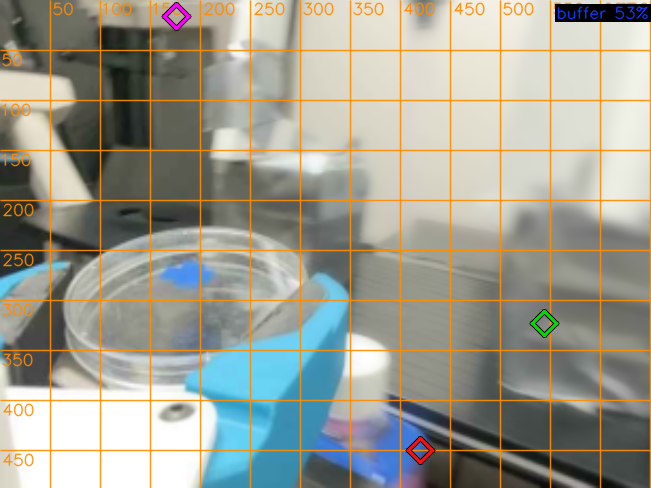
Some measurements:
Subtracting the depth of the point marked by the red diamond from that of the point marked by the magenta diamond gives one hundred forty-seven millimetres.
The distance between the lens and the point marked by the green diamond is two hundred eighty millimetres.
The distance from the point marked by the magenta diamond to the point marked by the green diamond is three hundred seventy-one millimetres.
